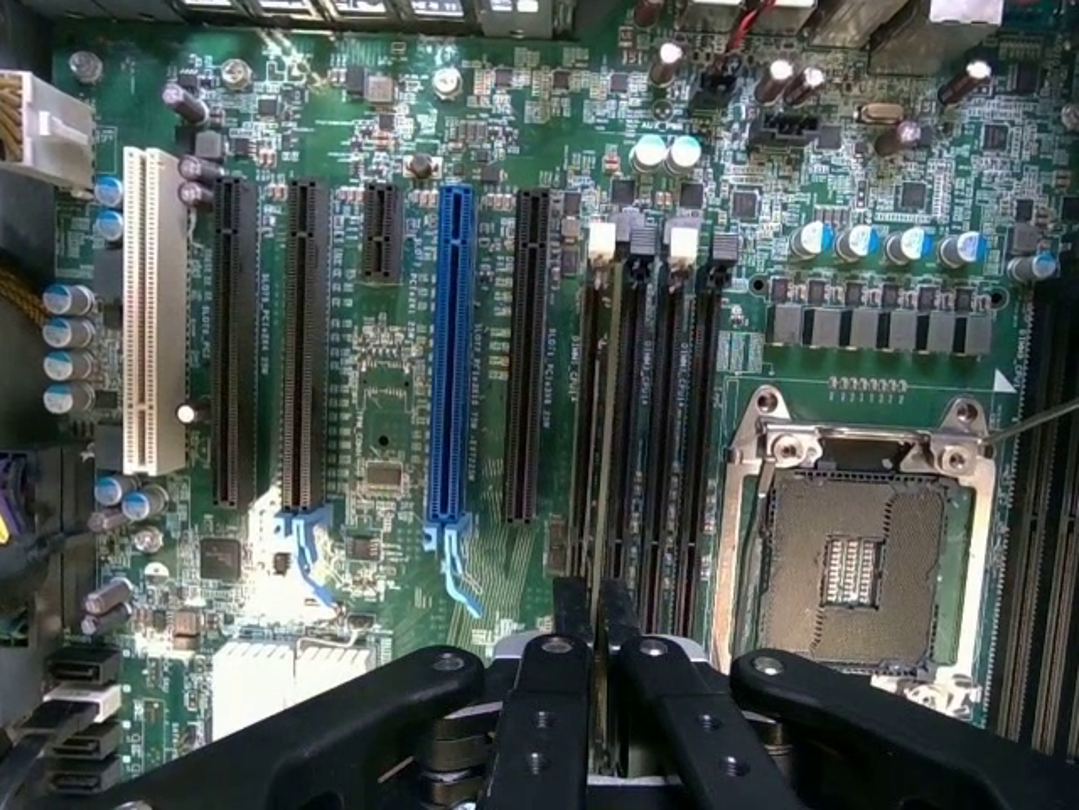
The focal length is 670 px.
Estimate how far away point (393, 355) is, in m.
0.189
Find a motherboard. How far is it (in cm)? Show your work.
Location: (649, 304)
Opposite edges: (53, 400), (1026, 368)
Span in pixels = sqrt((1026 - 53)^2 + (400 - 368)^2) = 974 px
Real span ≈ 27.3 cm
Depth = focal length * real span / span in pixels = 670 * 27.3 / 974 = 18.8 cm
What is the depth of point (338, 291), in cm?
18.8
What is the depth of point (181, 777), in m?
0.073
